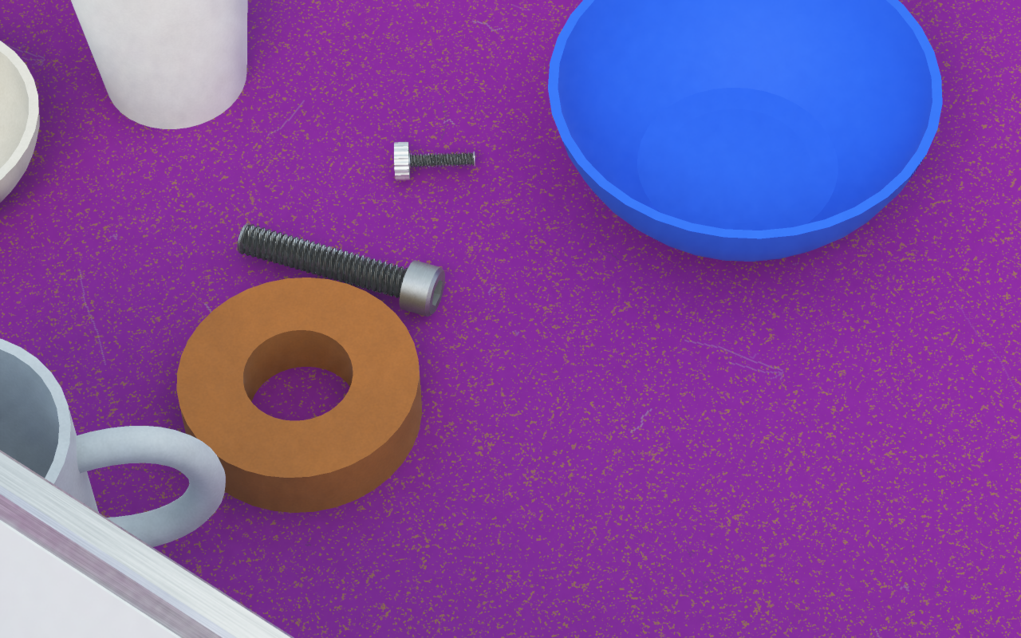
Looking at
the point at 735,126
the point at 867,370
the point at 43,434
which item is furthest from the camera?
the point at 735,126

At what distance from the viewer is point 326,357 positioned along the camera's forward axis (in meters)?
0.754

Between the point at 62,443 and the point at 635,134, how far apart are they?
9.15 inches

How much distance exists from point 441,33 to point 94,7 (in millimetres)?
126

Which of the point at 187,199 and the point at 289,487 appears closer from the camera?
the point at 289,487

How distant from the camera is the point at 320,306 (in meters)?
0.750

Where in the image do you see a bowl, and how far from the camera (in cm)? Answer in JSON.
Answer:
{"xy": [745, 116], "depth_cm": 81.0}

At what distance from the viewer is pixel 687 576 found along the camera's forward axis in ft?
2.351

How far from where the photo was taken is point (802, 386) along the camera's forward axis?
0.754m

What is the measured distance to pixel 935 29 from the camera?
2.742 feet

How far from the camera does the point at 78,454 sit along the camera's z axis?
0.667 meters

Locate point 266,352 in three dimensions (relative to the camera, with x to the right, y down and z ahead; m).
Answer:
(-0.072, 0.010, 0.748)

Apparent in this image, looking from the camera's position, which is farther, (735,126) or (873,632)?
(735,126)

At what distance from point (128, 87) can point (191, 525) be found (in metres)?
0.168

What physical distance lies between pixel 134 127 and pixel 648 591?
0.773 feet

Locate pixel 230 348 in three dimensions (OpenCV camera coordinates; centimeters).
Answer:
(-8.2, 0.9, 74.2)

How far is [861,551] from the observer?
2.364ft

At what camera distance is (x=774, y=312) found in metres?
0.770

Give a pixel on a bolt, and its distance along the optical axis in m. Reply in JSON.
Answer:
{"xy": [348, 268], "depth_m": 0.768}
